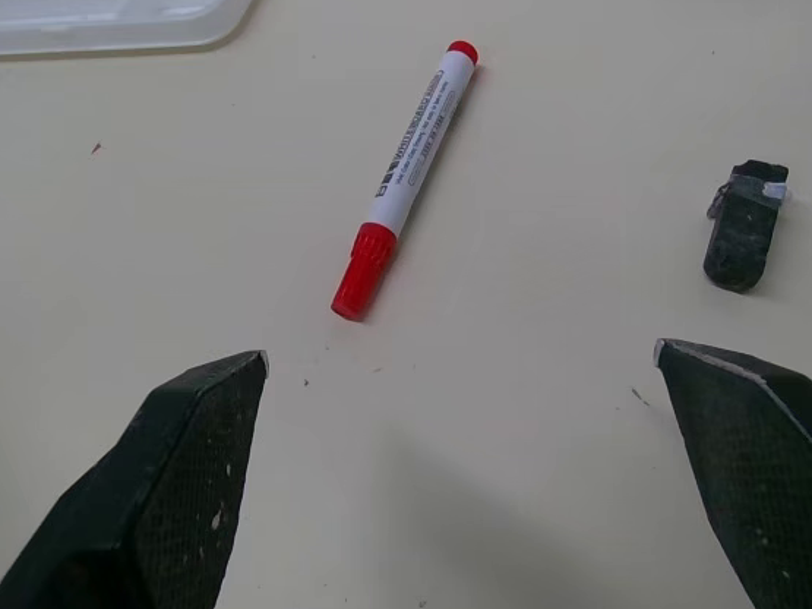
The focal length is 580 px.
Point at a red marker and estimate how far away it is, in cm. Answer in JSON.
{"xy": [404, 174], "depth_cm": 20.2}
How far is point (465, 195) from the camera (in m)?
0.209
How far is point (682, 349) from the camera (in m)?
0.093
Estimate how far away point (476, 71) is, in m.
0.241
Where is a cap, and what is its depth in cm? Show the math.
Position in the image: (741, 224)
Edge pixels: (706, 214), (773, 232)
Size in pixels = √((773 - 706)² + (232 - 214)²) = 69 px
Actual size ≈ 2.0 cm
Distance = focal length · actual size / size in pixels = 580 · 2.0 / 69 = 16.8 cm
